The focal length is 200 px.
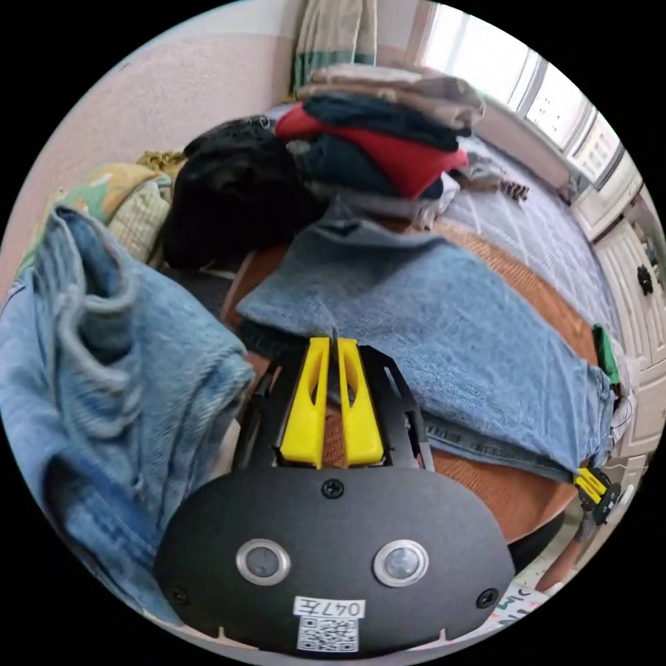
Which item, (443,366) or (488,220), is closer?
(443,366)

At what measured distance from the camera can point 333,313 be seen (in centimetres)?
41.9

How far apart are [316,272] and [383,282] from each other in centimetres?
16.4

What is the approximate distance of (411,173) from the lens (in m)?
0.322

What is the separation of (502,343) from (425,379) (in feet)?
0.984

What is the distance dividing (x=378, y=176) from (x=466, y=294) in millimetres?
381

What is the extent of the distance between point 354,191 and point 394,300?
30.0 cm

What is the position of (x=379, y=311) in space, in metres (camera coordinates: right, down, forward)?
(0.099, -0.064, 0.432)

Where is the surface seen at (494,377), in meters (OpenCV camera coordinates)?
(0.428, 0.102, 0.418)

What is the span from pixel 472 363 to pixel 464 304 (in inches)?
6.21

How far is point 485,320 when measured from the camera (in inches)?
17.78

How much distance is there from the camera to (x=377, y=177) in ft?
1.179

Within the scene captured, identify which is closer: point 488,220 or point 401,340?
point 401,340

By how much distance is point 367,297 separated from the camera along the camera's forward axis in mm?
437

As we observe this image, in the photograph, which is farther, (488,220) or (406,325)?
(488,220)

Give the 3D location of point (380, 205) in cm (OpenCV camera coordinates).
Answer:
(12.5, -37.0, 45.6)

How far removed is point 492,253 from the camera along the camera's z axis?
0.568 metres

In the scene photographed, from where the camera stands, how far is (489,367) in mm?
423

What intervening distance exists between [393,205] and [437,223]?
22.5cm

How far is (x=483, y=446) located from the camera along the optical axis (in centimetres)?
36.6

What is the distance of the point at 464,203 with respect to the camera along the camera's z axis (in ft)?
2.077
